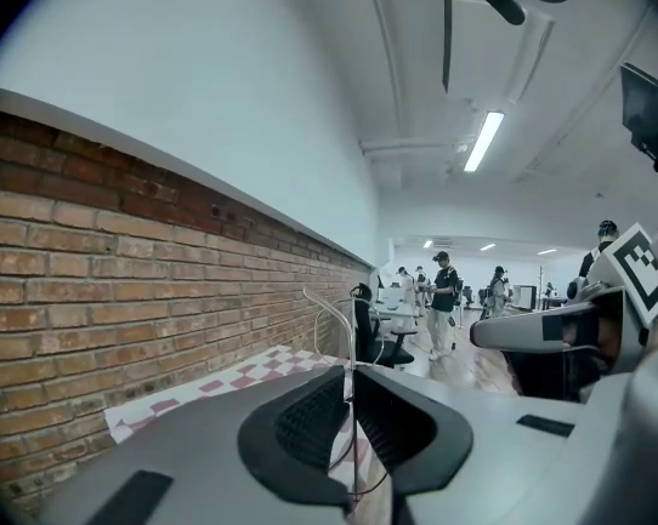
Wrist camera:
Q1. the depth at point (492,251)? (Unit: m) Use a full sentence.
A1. From where the picture was taken, point (492,251) is about 3.827 m away.

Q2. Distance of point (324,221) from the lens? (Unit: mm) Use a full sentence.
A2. The camera sees point (324,221) at a depth of 1215 mm.

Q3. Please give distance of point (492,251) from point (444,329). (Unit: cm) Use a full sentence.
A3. A string stretched from point (492,251) to point (444,329) would measure 327.9 cm.

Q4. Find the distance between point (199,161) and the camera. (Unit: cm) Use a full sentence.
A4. In camera coordinates, point (199,161) has a depth of 43.5 cm.

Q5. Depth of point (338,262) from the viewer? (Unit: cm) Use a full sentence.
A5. The range from the camera to point (338,262) is 186.5 cm.

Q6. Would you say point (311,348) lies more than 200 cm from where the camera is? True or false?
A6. false

